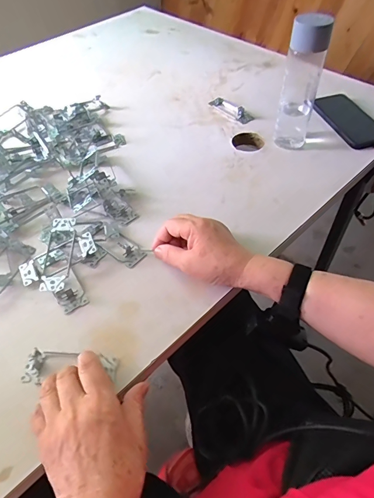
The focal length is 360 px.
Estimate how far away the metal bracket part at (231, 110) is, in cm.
72.8
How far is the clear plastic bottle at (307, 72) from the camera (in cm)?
59.4
